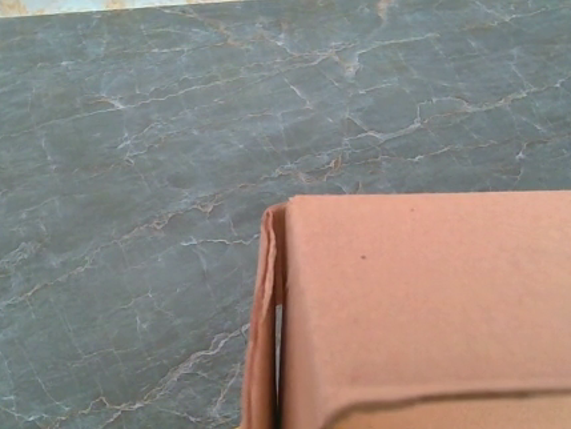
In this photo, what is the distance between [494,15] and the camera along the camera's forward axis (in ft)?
1.18

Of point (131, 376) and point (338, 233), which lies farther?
point (131, 376)

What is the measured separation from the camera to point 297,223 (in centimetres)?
8.3

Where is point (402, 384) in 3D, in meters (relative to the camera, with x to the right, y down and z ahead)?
(0.014, 0.020, 0.060)

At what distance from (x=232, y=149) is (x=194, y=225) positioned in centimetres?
5.3

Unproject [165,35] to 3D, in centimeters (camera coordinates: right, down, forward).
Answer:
(-7.7, -11.4, 34.2)

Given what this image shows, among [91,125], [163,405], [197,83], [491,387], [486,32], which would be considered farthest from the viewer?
[486,32]

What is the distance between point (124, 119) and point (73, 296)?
0.371 feet

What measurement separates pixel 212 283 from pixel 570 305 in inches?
6.56

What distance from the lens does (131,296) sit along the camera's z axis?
8.52 inches

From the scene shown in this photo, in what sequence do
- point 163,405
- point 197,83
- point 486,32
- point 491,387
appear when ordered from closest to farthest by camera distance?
1. point 491,387
2. point 163,405
3. point 197,83
4. point 486,32

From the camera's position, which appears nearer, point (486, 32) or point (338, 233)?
point (338, 233)

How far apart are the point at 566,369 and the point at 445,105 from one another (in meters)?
0.25

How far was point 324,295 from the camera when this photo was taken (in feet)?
0.23

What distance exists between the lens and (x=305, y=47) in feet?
1.10

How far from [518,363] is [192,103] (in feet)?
0.86

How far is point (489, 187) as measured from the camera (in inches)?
10.19

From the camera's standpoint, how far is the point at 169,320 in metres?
0.21

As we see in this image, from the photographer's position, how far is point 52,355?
7.82 inches

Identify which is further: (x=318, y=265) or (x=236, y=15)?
(x=236, y=15)

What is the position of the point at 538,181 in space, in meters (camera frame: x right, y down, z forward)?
(0.125, -0.016, 0.262)

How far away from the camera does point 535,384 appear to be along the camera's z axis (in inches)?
2.43

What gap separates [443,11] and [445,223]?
322mm
